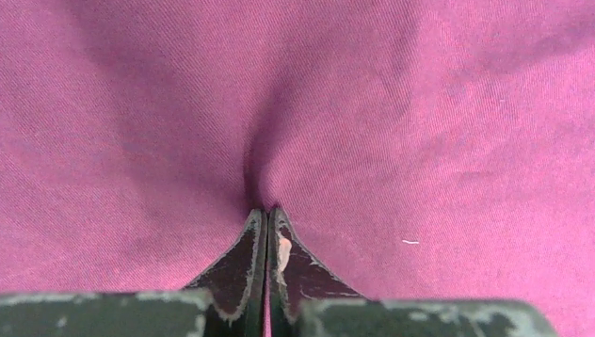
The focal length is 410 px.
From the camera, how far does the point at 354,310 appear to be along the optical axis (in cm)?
3.3

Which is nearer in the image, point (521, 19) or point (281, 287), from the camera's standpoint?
point (281, 287)

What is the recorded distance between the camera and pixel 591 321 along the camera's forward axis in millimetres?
204

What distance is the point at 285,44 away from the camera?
13.2 centimetres

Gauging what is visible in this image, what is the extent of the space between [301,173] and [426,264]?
0.072 meters

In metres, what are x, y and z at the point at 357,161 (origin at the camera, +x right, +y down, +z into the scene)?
(0.021, -0.003, 0.148)

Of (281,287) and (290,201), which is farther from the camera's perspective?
(290,201)

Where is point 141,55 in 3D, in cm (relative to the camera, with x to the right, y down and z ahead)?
(-4.8, -3.5, 12.2)

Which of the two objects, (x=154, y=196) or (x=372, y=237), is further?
(x=372, y=237)

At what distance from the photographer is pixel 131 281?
149 millimetres

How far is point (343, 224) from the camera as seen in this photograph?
15.9 cm

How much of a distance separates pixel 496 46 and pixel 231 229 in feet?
0.376

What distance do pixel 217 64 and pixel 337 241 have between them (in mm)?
82

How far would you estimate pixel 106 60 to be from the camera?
0.397 feet

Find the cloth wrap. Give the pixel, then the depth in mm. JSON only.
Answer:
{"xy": [151, 125], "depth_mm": 130}

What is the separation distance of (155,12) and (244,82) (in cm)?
3.4

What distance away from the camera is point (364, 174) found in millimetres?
151

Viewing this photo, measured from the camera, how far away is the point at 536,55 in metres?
0.148
